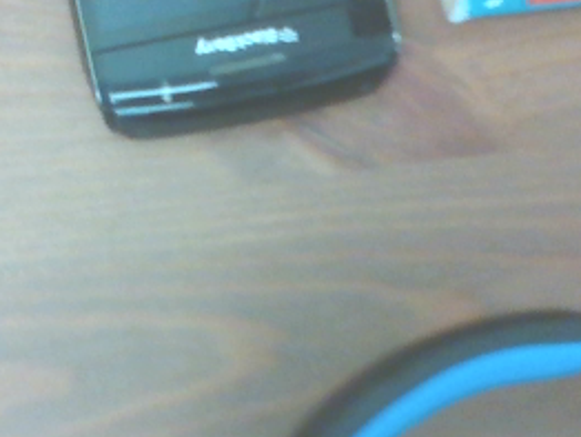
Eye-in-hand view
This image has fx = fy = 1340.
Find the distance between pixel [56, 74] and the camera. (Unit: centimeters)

27.6

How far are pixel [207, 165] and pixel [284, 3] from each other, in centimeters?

3.7

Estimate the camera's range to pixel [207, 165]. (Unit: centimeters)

27.7

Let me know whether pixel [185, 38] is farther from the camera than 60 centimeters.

Nope.

